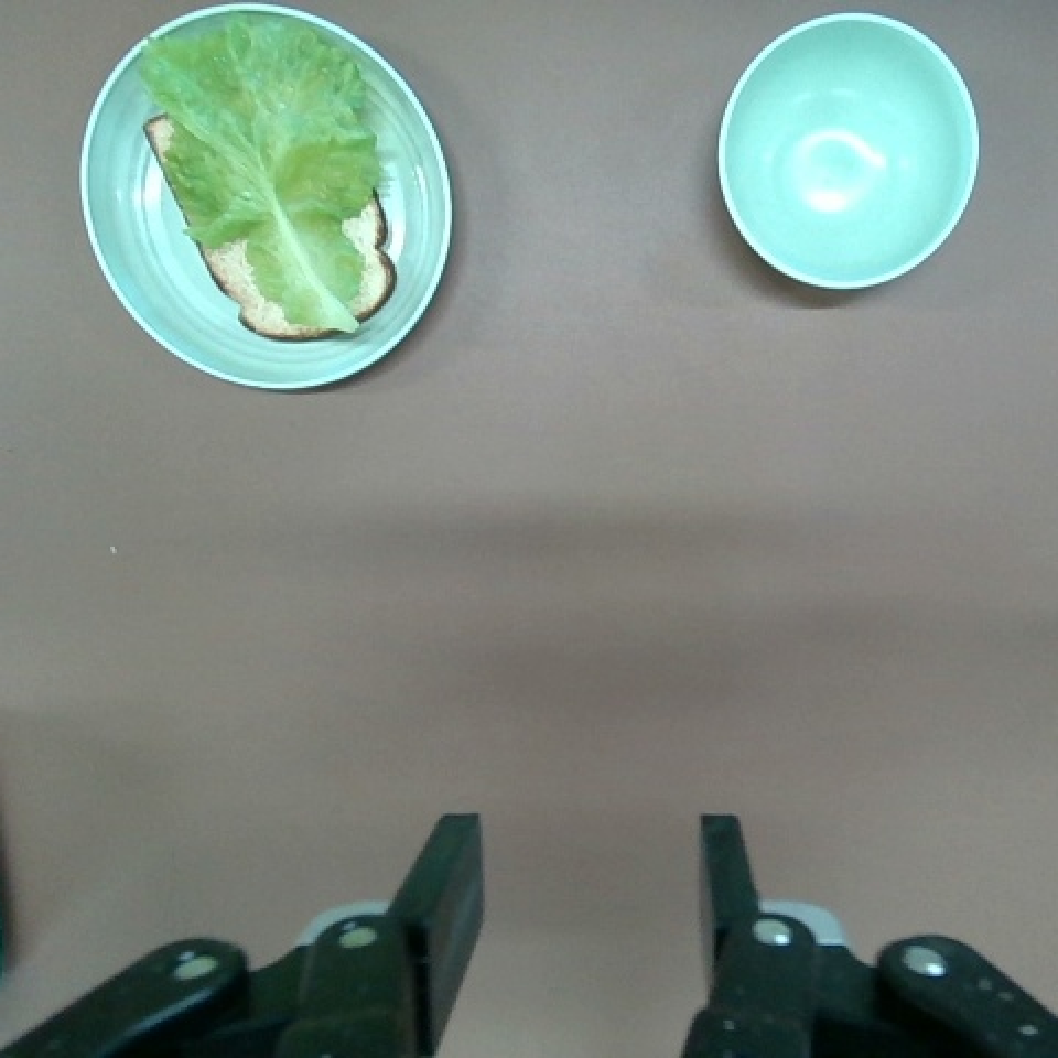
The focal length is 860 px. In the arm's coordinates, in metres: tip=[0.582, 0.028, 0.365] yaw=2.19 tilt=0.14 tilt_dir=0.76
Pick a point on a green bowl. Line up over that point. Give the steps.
Green bowl: pixel (847, 137)
Spot straight below the gripper: (612, 503)
Error right in the picture ≈ 0.137 m
Error up in the picture ≈ 0.207 m
Picture right, in the arm's axes = (cos(yaw), sin(yaw)) = (cos(2.19), sin(2.19)) = (-0.580, 0.814)
Picture up, in the arm's axes = (-sin(yaw), cos(yaw)) = (-0.814, -0.580)
Move = error right × picture right + error up × picture up = 0.137 × (-0.580, 0.814) + 0.207 × (-0.814, -0.580) = (-0.248, -0.009) m
Goal = tip + move = (0.582, 0.028) + (-0.248, -0.009) = (0.334, 0.019) m
Length of the move = √((-0.248)² + (-0.009)²) = 0.248 m
Lined up before moving (within 0.02 m)? 0.248 ≥ 0.02, so no
